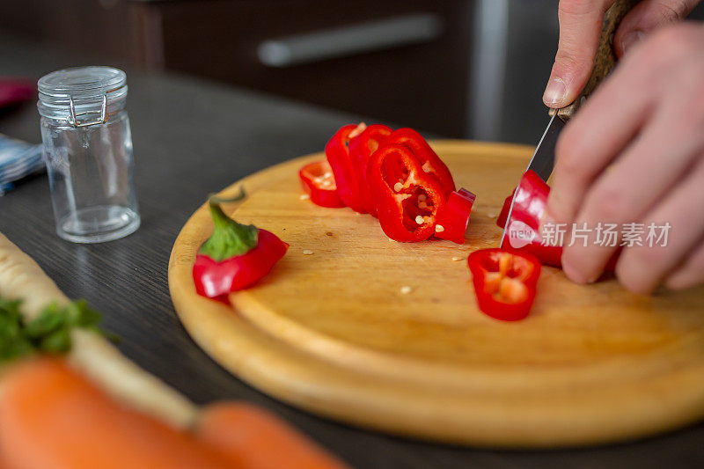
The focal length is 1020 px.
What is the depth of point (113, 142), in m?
0.543
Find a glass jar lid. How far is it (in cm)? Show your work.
Pixel: (82, 94)
Endpoints: (39, 99), (127, 89)
Apparent size = sqrt((127 - 39)^2 + (99 - 89)^2) = 89 px
Actual size ≈ 4.5 cm
Depth = focal length * actual size / apparent size = 1020 * 4.5 / 89 = 51.6 cm
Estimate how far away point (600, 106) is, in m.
0.413
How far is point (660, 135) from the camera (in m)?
0.403
